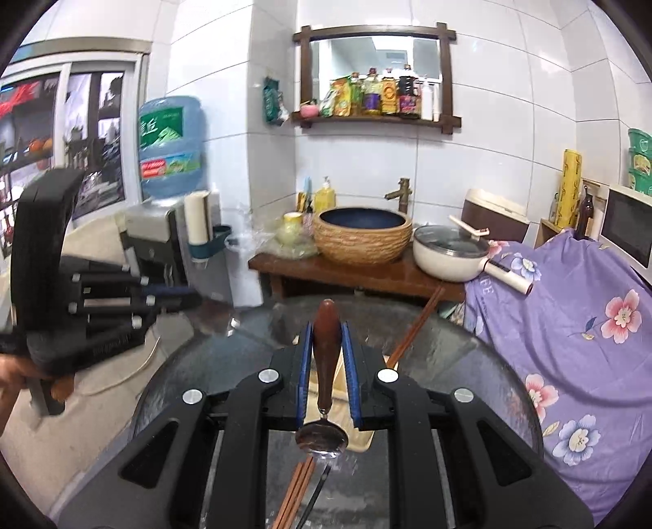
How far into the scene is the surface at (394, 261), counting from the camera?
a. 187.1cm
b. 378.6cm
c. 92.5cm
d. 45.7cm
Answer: c
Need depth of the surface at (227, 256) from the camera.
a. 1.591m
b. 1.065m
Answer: b
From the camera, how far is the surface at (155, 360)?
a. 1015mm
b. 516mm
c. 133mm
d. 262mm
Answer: a
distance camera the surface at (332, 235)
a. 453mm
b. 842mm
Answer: b
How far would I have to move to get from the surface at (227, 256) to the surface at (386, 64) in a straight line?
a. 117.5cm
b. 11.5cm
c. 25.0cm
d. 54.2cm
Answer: a
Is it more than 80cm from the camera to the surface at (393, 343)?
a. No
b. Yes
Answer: a
